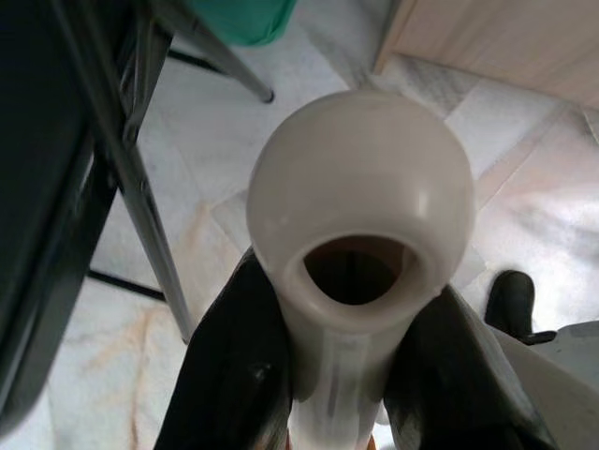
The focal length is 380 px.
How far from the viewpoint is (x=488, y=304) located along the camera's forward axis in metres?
0.656

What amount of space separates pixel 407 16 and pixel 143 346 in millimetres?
674

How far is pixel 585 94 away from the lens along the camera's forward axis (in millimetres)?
593

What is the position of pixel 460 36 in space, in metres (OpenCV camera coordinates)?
(0.212, -0.254, 0.513)

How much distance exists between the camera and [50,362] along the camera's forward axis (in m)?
0.282

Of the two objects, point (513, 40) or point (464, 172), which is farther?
point (513, 40)

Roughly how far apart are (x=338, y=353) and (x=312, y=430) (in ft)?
0.124

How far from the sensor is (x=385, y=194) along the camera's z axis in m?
0.059

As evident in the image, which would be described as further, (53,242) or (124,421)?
(124,421)

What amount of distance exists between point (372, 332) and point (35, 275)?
26.7 centimetres

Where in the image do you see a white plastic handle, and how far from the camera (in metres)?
(360, 179), 0.059 metres

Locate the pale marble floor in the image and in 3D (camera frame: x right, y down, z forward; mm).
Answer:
[186, 151], at (-205, -128, 667)

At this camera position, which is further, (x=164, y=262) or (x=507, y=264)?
(x=507, y=264)

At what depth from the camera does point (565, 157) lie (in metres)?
0.667

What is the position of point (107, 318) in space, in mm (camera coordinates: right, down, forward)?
(-352, 168, 680)

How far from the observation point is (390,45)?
2.028 feet

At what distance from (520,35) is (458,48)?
9.2cm

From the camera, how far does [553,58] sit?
0.509m

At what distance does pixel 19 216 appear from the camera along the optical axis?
244 millimetres
